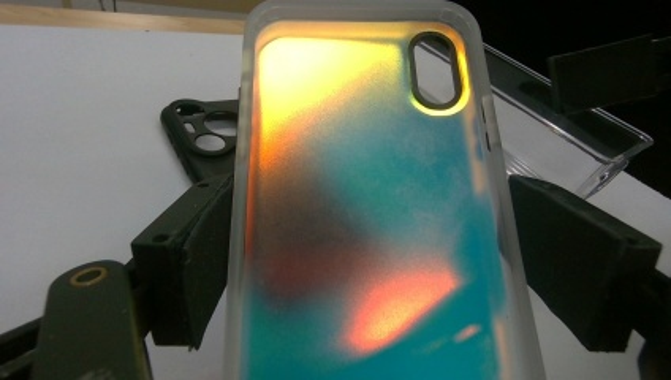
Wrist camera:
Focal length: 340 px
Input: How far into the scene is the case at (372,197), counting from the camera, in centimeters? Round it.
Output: about 8cm
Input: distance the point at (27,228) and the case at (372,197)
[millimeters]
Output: about 161mm
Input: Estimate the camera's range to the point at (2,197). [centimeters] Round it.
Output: about 16cm
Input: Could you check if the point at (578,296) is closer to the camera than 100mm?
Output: yep
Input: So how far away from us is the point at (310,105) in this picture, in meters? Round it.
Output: about 0.09m
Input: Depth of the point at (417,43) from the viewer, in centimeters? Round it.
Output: about 9cm
